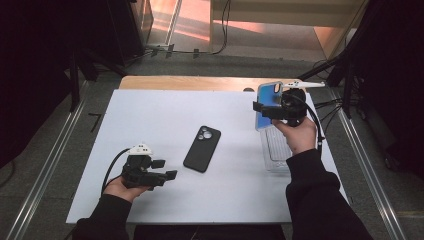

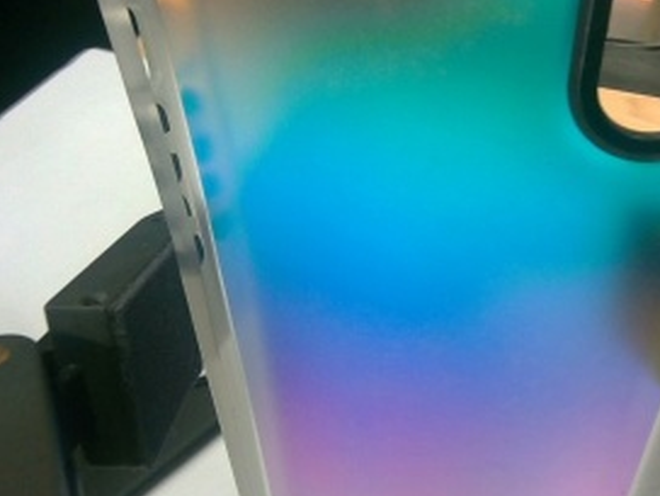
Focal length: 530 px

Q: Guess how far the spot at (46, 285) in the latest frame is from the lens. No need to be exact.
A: 39 cm.
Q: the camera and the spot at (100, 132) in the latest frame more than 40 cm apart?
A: Yes.
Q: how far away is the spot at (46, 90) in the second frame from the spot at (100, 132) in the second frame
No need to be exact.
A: 13 cm.
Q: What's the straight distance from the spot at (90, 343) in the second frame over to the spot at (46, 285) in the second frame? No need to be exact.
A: 35 cm.
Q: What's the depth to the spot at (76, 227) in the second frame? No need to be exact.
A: 42 cm.
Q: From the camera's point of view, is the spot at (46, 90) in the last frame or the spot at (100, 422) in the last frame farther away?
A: The spot at (46, 90) in the last frame.
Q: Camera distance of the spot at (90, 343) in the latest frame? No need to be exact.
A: 7 cm.
